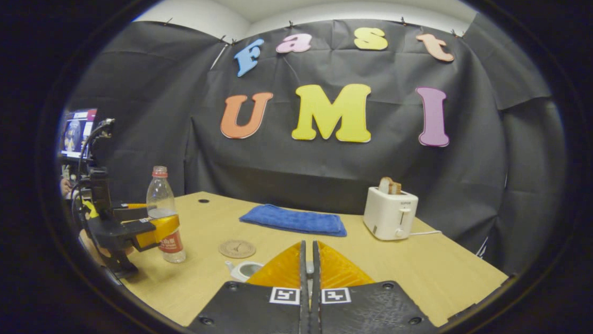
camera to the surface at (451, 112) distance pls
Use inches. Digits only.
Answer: 18.6
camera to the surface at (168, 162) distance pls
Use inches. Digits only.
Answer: 32.3
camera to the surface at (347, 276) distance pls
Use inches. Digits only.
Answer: 3.2
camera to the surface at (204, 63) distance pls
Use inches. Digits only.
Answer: 39.1
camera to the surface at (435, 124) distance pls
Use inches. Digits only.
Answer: 20.3
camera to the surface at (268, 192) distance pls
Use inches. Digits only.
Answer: 32.1
